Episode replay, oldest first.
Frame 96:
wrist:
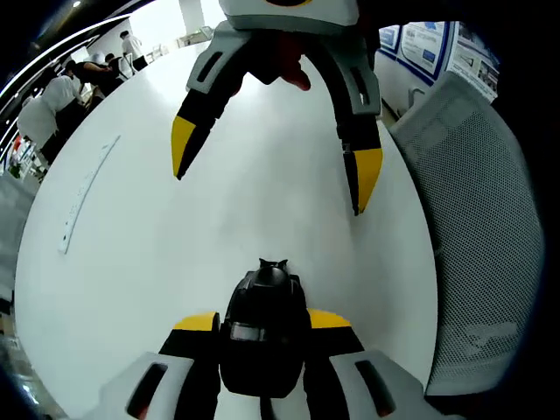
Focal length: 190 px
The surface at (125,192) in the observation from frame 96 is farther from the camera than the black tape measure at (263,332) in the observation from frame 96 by 0.16 metres.
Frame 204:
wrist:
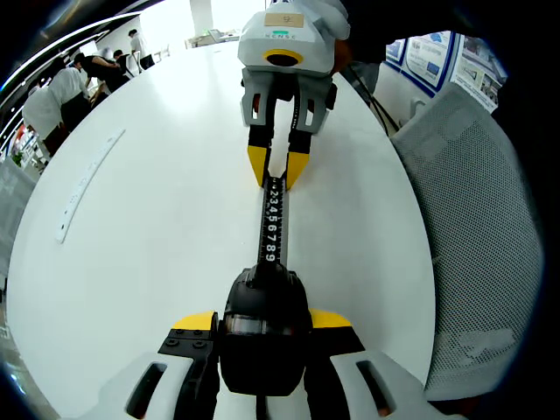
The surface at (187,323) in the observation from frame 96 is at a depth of 0.08 metres.
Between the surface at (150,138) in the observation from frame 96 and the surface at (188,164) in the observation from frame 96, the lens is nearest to the surface at (188,164) in the observation from frame 96.
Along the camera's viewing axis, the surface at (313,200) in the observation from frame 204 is 0.20 metres out.
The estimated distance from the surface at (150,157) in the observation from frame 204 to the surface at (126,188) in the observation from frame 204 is 0.07 metres.
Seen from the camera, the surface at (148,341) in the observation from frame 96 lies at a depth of 0.14 metres.
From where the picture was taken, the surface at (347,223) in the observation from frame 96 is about 0.18 metres away.
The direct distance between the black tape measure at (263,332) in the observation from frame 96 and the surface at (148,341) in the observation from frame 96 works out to 0.17 metres.
